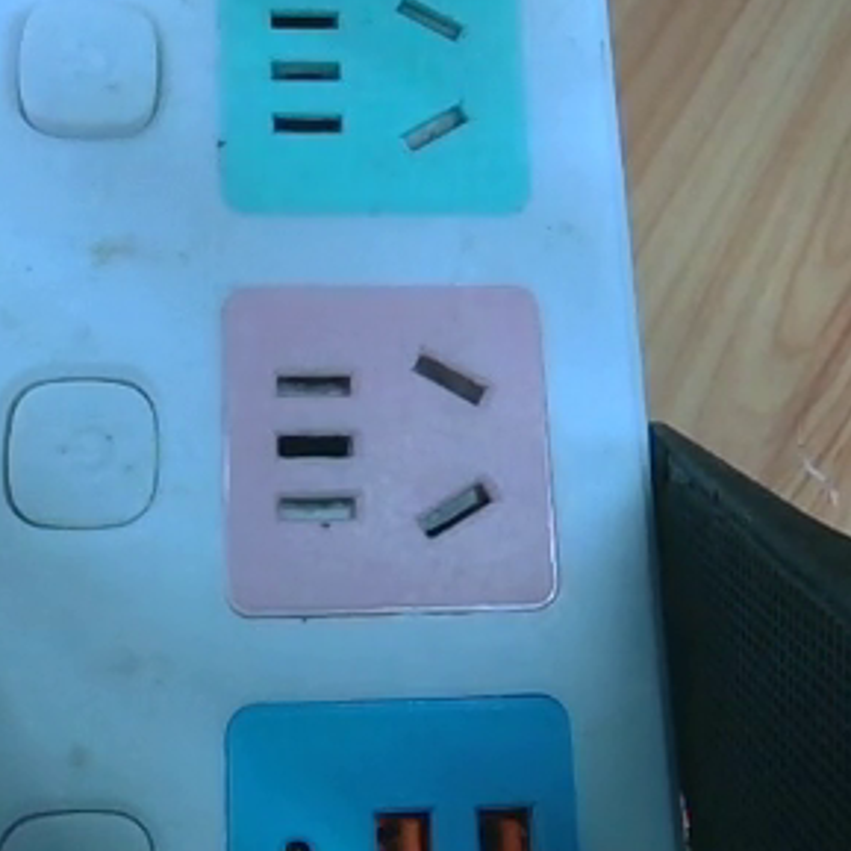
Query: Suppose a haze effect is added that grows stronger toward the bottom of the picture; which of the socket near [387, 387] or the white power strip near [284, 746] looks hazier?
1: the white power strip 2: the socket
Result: 1: the white power strip
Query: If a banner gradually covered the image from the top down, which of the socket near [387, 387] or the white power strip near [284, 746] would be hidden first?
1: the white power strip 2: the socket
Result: 2: the socket
